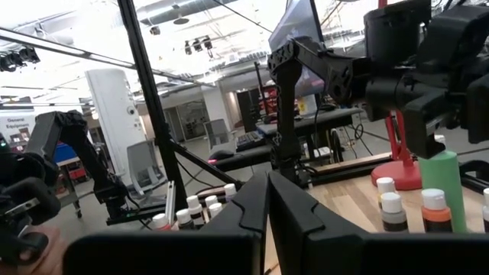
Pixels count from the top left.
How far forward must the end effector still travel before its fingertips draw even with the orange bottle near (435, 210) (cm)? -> The orange bottle near (435, 210) is 19.5 centimetres ahead.
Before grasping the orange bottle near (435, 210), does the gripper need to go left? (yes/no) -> no
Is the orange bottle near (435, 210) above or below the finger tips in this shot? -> In the shot, the orange bottle near (435, 210) is below the finger tips.
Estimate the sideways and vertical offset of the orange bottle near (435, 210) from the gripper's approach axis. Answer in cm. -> Move the gripper 25.9 centimetres right and 16.1 centimetres down.
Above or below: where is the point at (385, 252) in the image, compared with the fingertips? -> In the image, the point at (385, 252) is below the fingertips.
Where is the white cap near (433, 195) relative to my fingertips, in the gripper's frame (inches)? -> In the end effector's own frame, reaching the white cap near (433, 195) takes a move of 10.1 inches right, 5.6 inches down and 8.0 inches forward.
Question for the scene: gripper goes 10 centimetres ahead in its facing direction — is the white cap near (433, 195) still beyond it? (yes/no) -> yes
